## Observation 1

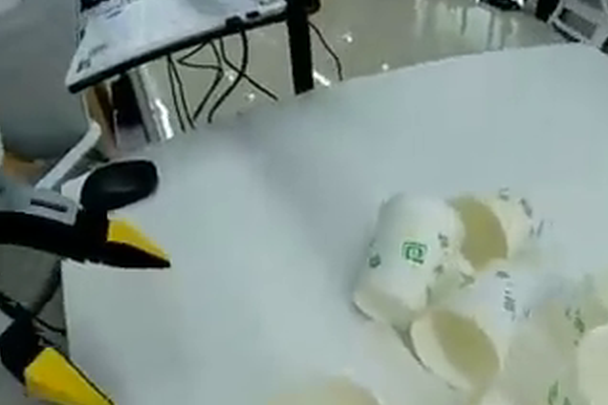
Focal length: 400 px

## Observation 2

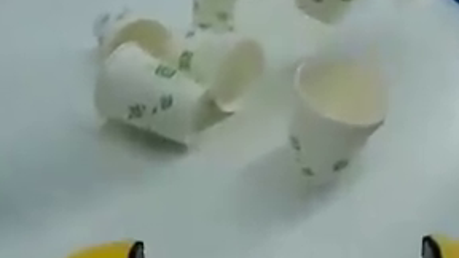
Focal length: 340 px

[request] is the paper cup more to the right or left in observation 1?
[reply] right
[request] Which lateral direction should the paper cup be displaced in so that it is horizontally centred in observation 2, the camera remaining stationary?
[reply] left
